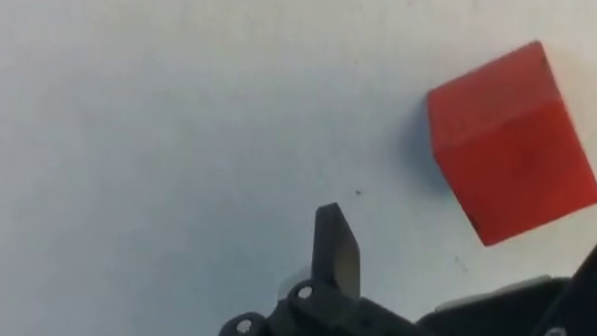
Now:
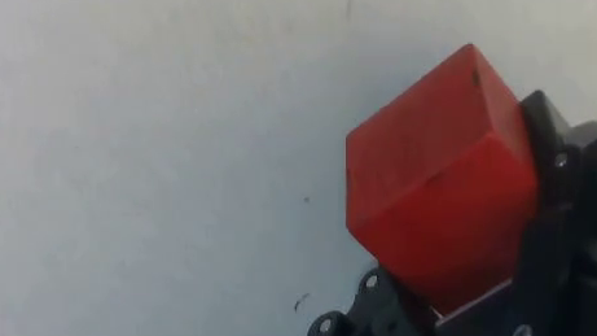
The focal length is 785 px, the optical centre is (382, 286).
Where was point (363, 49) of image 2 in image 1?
[481, 40]
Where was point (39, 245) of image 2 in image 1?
[16, 190]
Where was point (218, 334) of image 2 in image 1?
[202, 325]
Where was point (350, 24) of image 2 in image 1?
[478, 8]
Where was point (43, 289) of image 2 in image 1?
[2, 243]
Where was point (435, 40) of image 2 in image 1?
[561, 47]
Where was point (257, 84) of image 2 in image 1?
[350, 54]
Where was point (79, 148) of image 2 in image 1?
[110, 84]
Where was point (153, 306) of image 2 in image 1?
[135, 283]
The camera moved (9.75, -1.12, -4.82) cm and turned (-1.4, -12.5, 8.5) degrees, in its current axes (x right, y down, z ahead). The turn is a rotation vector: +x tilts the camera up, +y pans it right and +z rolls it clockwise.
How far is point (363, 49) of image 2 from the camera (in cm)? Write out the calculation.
Same point in image 1: (481, 40)
Lens distortion: small
With the camera's turn undone = (481, 40) rotated by (1.4, 12.5, -8.5) degrees = (622, -20)
Parallax in x = 622 - 363 = 259 px
Pixels from centre = 622 - 382 = 240 px
Depth = (focal length * move right - pixels from centre * move ahead) / parallax = (785 * 9.75 - 240 * (-4.82)) / 259 = (7653.75 - (-1156.8)) / 259 = 8810.55 / 259 = 34.0 cm
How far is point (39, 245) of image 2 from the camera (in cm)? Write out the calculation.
Same point in image 1: (16, 190)
Lens distortion: small
With the camera's turn undone = (16, 190) rotated by (1.4, 12.5, -8.5) degrees = (196, 217)
Parallax in x = 196 - 39 = 157 px
Pixels from centre = 196 - 382 = -186 px
Depth = (focal length * move right - pixels from centre * move ahead) / parallax = (785 * 9.75 - (-186) * (-4.82)) / 157 = (7653.75 - 896.52) / 157 = 6757.23 / 157 = 43.0 cm
